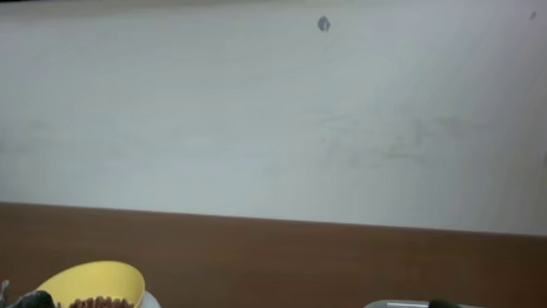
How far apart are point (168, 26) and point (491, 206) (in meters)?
0.602

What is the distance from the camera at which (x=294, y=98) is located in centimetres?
63.0

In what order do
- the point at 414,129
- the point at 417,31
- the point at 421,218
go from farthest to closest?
the point at 421,218
the point at 414,129
the point at 417,31

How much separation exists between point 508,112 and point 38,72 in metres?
0.784

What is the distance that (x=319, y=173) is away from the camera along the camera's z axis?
667 millimetres

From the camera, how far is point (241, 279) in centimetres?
53.6

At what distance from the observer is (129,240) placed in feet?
2.069

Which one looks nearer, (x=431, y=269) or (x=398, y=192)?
(x=431, y=269)

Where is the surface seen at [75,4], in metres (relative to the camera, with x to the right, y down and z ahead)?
(-0.329, -0.250, 0.620)

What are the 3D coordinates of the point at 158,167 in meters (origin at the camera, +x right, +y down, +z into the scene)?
(-0.216, 0.025, 0.700)

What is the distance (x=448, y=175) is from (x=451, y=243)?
0.110 m

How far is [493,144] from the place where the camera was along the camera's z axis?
61.6cm

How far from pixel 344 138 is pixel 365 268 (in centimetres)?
21.0

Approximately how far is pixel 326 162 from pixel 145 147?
12.93 inches

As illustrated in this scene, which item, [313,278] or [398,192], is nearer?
[313,278]

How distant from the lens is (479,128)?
61.2cm

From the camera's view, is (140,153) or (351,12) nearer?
(351,12)

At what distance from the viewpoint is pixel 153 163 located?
0.700 m

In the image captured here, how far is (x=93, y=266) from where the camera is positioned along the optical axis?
0.421m

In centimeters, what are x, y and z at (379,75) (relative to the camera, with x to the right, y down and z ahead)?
(16.0, -11.8, 60.3)

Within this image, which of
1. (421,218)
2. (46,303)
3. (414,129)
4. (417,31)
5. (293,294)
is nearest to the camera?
(46,303)

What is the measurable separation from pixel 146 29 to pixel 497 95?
550 millimetres

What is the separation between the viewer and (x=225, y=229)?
667 mm
